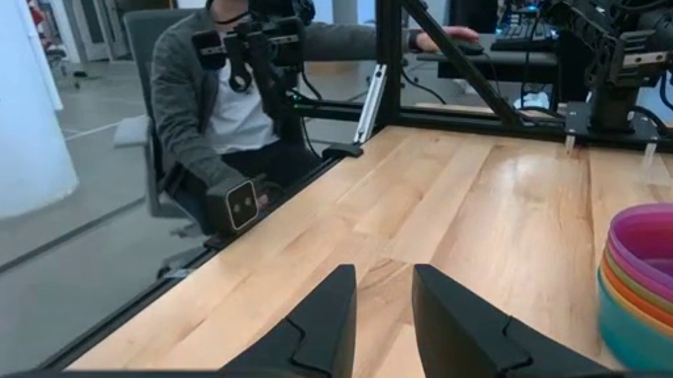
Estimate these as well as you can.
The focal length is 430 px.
Operator: Find the gripper displacement, left-right and up-down in the camera view, that aligns it with the blue bowl seen at (643, 348). Report lengths in centimeters. Just the number. Count left and up as positive.
Robot: (-17.1, -11.8)
Operator: find the forward offset of the blue bowl seen at (643, 348) from the fingertips along the gripper's pointing direction
Report lengths in centimeters. Just the number.
Robot: 11.8
